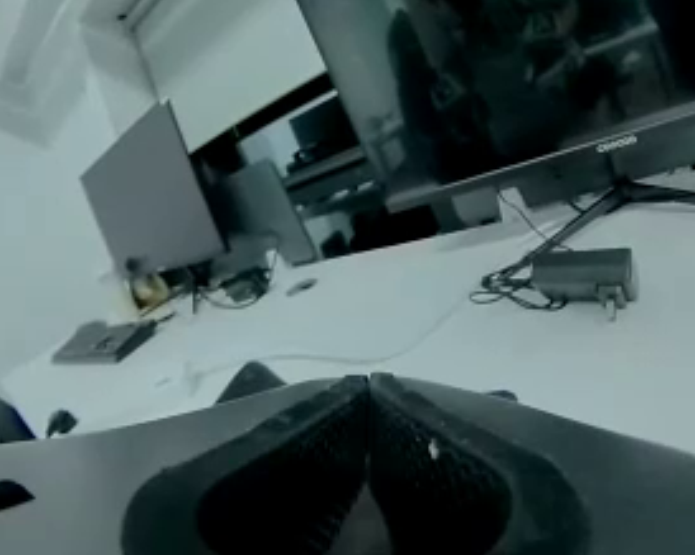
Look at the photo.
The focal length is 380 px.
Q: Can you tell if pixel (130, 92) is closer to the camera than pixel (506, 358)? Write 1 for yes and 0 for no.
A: 0
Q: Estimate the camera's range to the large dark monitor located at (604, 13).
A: about 272 millimeters
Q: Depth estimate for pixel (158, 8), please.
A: about 1041 millimeters
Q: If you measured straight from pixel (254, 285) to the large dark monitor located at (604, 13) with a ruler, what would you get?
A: about 725 millimeters
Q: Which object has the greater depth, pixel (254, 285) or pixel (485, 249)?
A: pixel (254, 285)
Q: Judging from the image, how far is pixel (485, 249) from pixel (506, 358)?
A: about 242 millimeters
